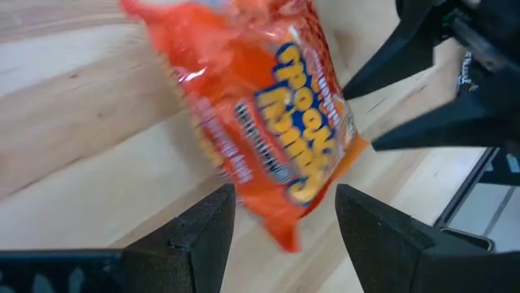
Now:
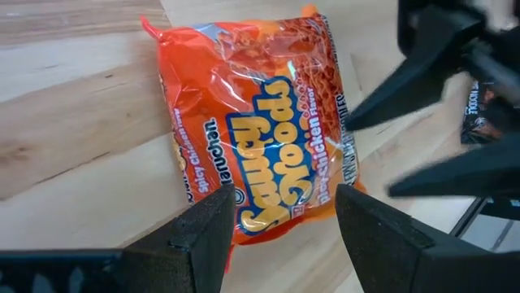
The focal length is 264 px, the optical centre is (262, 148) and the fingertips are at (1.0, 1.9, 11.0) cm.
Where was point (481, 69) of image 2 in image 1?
[460, 36]
